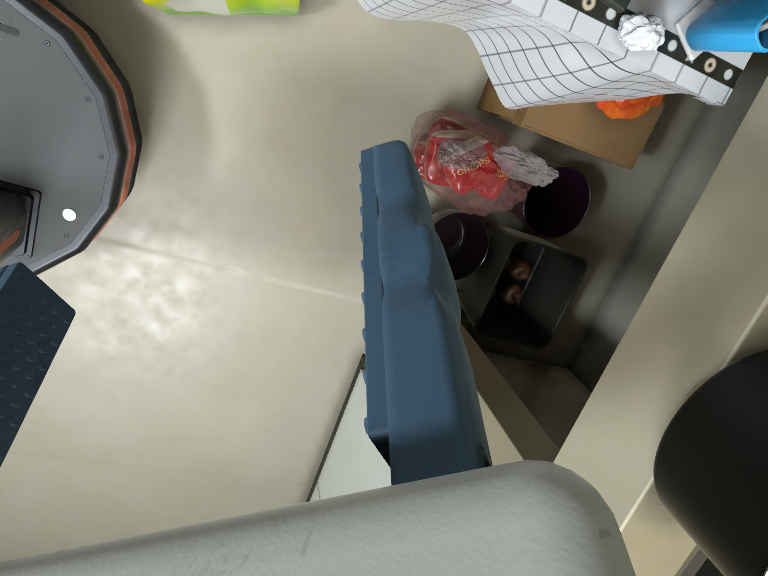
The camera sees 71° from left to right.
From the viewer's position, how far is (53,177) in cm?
88.6

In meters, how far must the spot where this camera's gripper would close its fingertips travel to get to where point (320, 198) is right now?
1.14

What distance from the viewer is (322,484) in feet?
4.88

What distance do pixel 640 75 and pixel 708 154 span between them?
3.157 feet

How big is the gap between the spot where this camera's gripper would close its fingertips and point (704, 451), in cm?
48.1

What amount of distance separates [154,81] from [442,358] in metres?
1.18

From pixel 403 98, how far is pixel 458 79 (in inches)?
5.21

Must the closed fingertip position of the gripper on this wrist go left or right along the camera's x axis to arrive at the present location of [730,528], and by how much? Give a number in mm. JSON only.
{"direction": "right", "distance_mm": 290}

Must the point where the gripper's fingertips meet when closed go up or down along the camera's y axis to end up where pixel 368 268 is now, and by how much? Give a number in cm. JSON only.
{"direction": "down", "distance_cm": 2.2}

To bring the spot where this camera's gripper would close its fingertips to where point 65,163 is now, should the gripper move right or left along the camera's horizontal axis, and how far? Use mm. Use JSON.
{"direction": "left", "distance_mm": 516}

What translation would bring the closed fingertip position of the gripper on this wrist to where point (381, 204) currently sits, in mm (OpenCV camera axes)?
(2, 8, -25)

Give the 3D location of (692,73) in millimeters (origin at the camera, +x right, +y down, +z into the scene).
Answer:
(313, -218, 550)

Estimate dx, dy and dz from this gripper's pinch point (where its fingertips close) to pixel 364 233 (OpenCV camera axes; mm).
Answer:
(-1, 15, -30)

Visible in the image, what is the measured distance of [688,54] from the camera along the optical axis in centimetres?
53.6

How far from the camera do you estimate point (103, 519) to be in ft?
4.81

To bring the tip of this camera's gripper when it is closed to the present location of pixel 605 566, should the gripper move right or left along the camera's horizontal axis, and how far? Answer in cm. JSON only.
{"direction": "right", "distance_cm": 2.2}

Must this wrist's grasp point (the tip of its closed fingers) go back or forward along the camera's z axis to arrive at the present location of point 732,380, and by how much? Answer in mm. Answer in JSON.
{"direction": "forward", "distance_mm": 359}

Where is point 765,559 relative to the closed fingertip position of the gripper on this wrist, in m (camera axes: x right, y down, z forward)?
(0.297, 0.235, 0.284)

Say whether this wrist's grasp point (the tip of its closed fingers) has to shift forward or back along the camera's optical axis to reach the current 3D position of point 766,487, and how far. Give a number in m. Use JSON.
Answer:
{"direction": "forward", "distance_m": 0.292}

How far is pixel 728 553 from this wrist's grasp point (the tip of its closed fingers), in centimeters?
50.1
